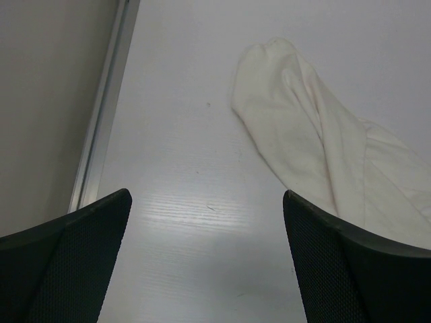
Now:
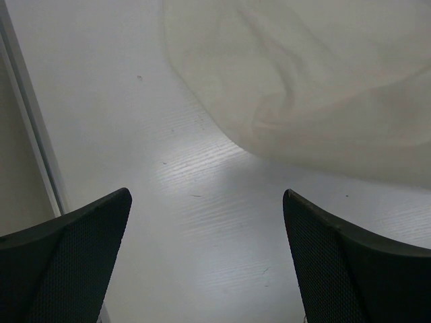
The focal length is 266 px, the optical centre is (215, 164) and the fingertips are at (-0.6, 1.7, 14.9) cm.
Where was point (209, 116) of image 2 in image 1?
[252, 149]
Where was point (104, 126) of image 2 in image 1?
[164, 126]
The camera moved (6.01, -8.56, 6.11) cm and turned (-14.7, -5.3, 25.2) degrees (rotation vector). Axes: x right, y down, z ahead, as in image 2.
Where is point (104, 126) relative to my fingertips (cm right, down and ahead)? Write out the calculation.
Same point in image 1: (164, 126)
Lens distortion: small
With the camera's turn undone = (164, 126) rotated by (14.7, 5.3, -25.2) degrees = (159, 78)
Shift in x = 159 - 104 = 55 px
Pixels from centre = 159 - 215 = -56 px
Depth = (focal length × move right - pixels from centre × move ahead) / shift = (266 × 6.01 - (-56) × 6.11) / 55 = (1598.66 - (-342.16)) / 55 = 1940.82 / 55 = 35.3 cm
Right of the camera = (x - centre x) × depth / focal length = (104 - 215) × 35.3 / 266 = -14.7 cm
Down from the camera = (y - centre y) × depth / focal length = (126 - 164) × 35.3 / 266 = -5.0 cm
Offset = (right, down, depth) - fingertips = (-14.7, -5.0, 35.3) - (-0.6, 1.7, 14.9) = (-14.1, -6.7, 20.4) cm
Is that point where the fingertips would close? no
